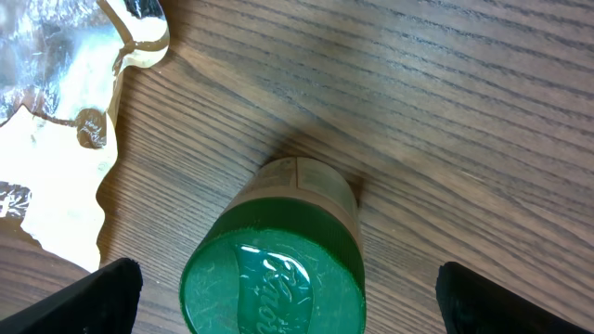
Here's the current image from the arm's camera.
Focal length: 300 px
Is the spot at (x=75, y=176) in front of the glossy green lid at pixel (x=274, y=279), as seen from the camera? Answer yes or no.
No
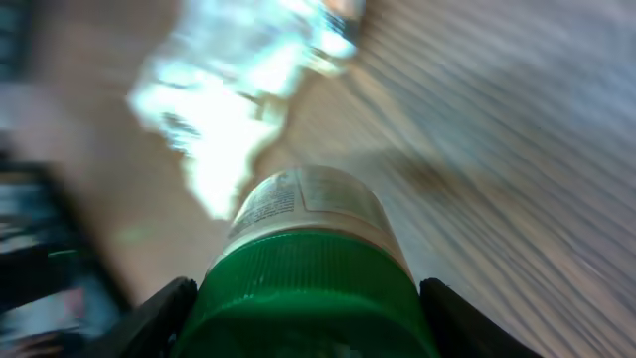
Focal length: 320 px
Is the spot at (x=109, y=125) in front of the spot at (x=437, y=303), as seen from the camera? Answer yes or no.
No
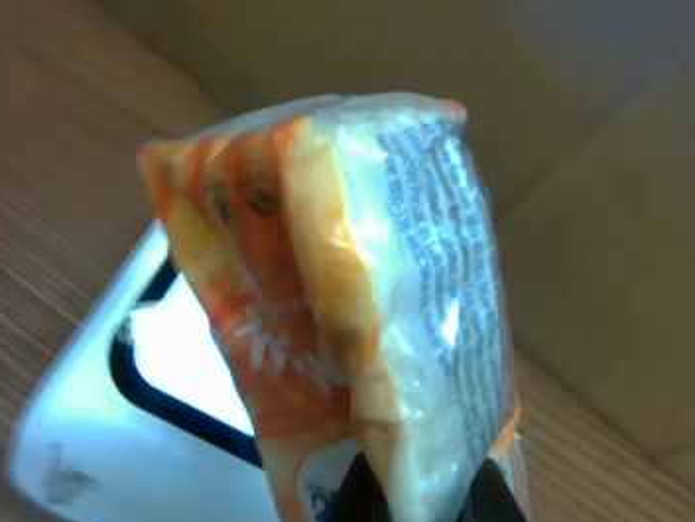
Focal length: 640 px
Is the scanner at pixel (x=87, y=446) in front of the small orange-and-white packet at pixel (x=353, y=278), as seen from the camera? Answer yes or no.
No
